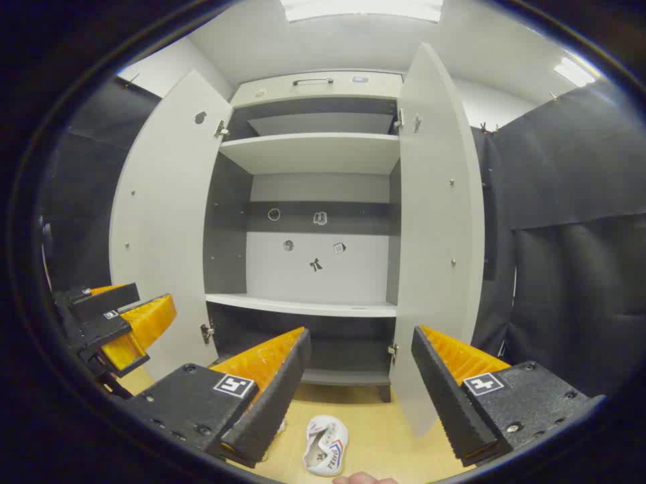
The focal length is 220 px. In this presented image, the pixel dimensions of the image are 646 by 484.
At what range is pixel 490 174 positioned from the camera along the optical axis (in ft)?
2.80

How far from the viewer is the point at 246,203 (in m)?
0.71

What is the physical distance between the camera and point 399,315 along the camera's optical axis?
15.03 inches

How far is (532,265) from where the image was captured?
65.8 cm

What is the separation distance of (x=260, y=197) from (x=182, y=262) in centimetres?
40.3

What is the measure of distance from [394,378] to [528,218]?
1022mm

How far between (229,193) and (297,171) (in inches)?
9.60

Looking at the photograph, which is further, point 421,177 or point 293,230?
point 293,230

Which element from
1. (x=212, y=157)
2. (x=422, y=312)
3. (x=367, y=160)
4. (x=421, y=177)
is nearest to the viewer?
(x=422, y=312)

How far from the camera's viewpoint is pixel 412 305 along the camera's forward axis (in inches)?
12.35

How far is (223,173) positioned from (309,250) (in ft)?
1.26

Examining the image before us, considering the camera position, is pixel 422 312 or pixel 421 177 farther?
pixel 421 177

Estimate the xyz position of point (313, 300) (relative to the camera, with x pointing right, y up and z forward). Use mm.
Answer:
(-36, -217, 681)

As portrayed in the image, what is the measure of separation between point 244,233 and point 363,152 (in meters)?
0.47

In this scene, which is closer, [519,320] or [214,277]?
[214,277]

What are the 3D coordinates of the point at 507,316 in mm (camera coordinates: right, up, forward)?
(978, -462, 774)

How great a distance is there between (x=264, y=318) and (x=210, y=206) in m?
0.46

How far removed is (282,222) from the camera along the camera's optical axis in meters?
0.71

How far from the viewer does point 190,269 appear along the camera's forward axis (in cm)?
42.5

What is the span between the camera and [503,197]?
0.82 m

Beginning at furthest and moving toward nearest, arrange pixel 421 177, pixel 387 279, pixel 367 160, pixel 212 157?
pixel 387 279, pixel 367 160, pixel 212 157, pixel 421 177

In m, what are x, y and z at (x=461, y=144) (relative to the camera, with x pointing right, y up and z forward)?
(0.140, 0.120, 0.170)

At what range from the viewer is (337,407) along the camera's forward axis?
1.319 feet
